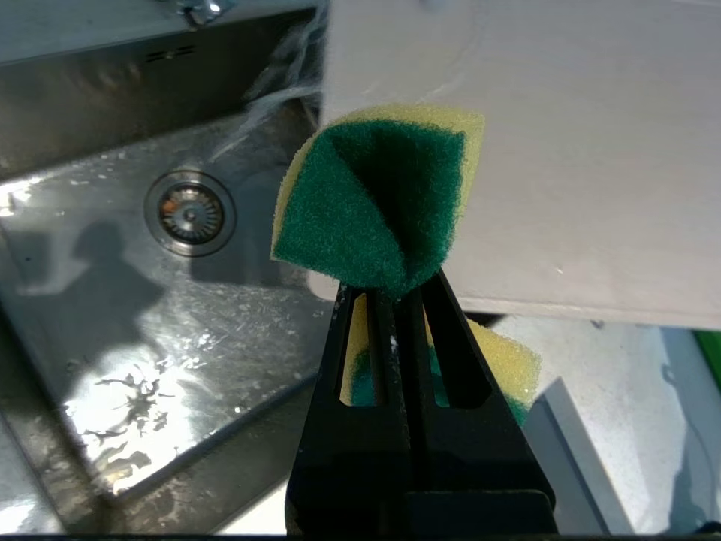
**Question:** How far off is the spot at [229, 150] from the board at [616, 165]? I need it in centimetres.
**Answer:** 51.9 centimetres

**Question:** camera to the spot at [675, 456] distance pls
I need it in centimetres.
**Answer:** 68.7 centimetres

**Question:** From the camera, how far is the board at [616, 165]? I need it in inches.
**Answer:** 13.5 inches

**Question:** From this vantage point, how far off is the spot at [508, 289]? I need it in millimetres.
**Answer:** 317 millimetres

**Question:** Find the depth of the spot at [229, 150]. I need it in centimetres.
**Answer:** 69.7 centimetres

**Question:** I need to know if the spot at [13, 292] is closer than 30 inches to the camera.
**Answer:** yes

